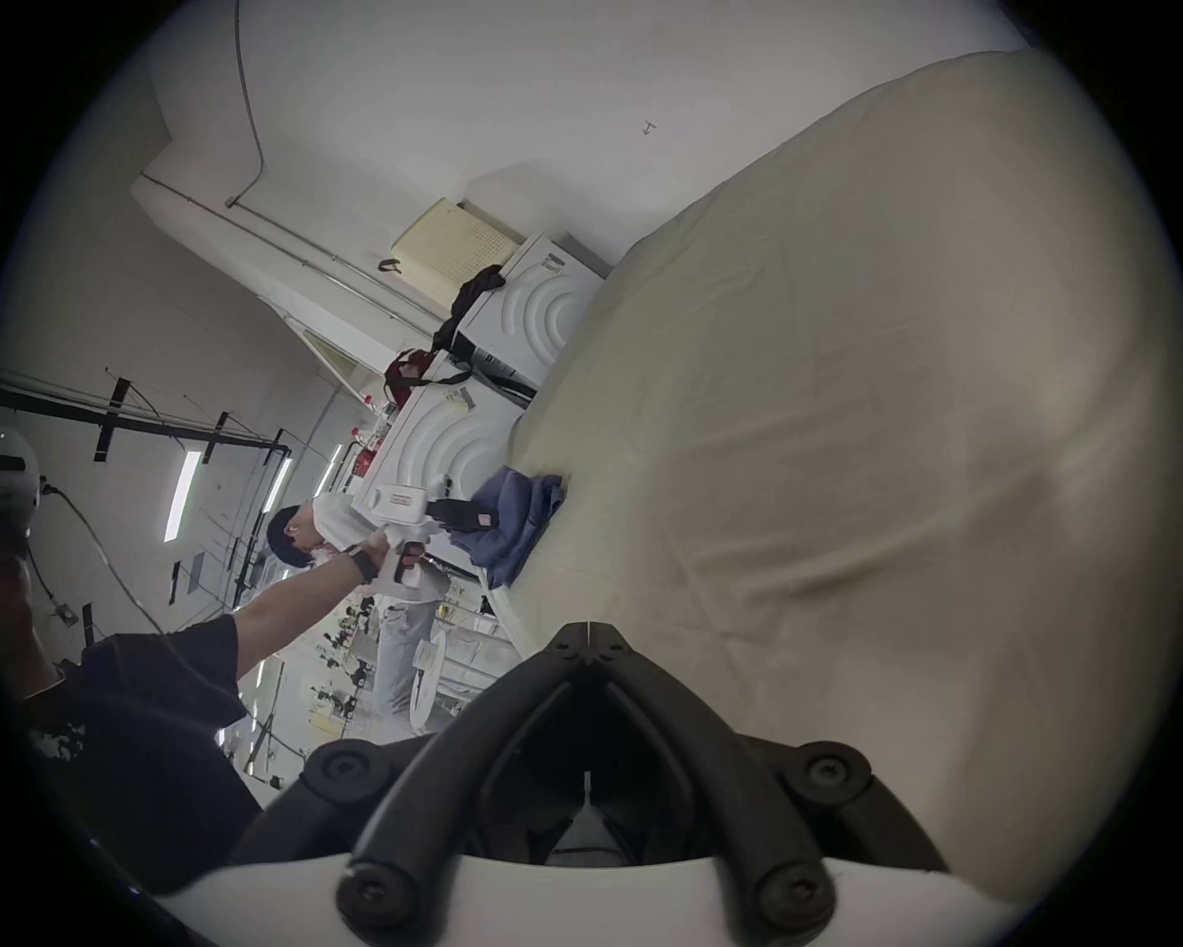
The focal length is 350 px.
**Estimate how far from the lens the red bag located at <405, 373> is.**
38.3 inches

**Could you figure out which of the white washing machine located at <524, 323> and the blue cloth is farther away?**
the white washing machine

